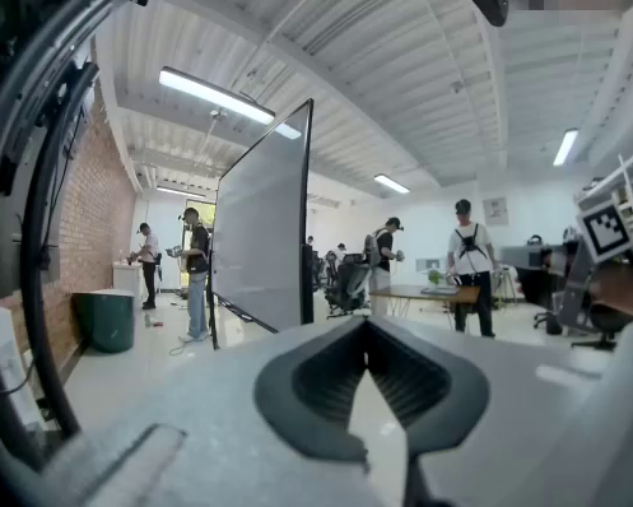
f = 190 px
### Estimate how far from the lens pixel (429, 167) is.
267.6 cm

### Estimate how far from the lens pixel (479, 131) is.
160.2 cm

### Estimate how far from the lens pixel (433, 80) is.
110.6 cm

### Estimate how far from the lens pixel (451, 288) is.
139.9 cm

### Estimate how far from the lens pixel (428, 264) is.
274.0 cm

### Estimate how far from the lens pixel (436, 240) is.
317.5 cm

